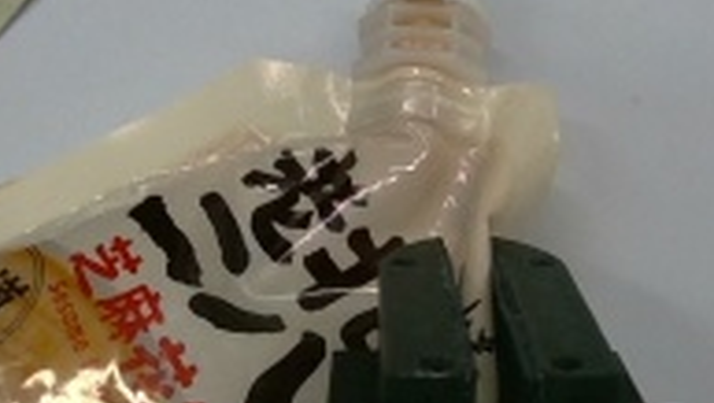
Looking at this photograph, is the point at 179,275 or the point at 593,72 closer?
the point at 179,275

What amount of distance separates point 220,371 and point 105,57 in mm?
85

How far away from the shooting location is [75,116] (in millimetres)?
148

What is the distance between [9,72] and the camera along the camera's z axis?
0.154 m

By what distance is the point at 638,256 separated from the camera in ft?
0.424

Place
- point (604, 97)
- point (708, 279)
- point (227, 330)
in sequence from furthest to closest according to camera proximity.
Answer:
point (604, 97) → point (708, 279) → point (227, 330)

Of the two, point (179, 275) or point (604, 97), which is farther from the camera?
point (604, 97)

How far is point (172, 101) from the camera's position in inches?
5.88

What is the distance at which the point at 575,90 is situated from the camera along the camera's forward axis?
0.487 ft

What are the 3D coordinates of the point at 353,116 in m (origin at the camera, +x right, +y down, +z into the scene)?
(0.000, -0.013, 0.123)

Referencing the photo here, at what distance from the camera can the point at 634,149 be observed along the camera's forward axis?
14.1 centimetres

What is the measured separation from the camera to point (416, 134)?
0.109 metres

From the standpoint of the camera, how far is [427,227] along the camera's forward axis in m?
0.103

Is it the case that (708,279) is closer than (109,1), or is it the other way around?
(708,279)

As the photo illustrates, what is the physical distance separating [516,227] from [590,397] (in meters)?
0.047

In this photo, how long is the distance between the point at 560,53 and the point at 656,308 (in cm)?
5.4

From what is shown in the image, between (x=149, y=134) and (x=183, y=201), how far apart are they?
45 millimetres

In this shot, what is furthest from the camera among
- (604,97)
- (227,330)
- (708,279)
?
(604,97)

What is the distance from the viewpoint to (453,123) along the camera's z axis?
0.355 ft

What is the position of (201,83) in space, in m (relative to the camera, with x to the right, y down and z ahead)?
(-0.028, -0.022, 0.151)

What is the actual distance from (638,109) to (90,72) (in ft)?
0.332

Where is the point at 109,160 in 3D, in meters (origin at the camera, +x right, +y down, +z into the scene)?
(-0.043, -0.007, 0.142)
